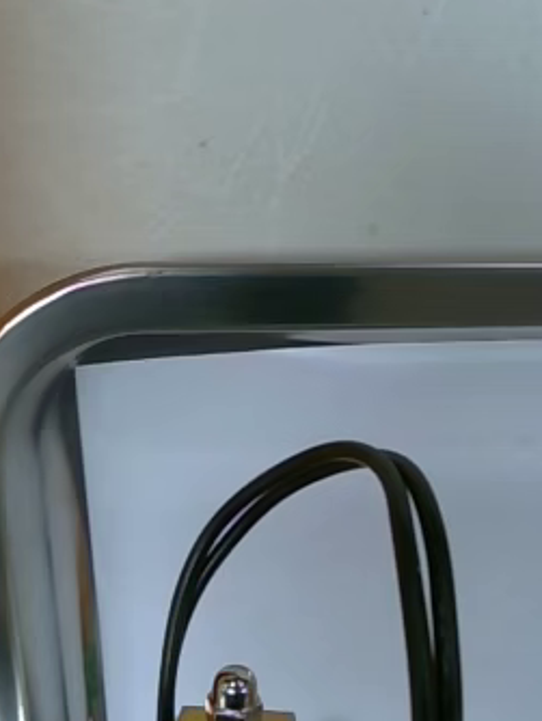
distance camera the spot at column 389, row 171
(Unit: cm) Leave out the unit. 17.7
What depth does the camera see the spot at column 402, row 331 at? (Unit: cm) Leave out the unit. 15.6
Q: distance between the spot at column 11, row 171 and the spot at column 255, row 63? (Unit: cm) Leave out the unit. 5.3
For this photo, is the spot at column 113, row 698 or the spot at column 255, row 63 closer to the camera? spot at column 255, row 63
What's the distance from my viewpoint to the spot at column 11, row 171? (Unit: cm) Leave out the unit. 16.9
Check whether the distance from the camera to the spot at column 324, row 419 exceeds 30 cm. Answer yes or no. No
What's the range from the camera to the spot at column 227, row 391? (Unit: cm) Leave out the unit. 18.5
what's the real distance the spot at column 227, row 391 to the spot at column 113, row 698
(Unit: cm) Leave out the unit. 8.6
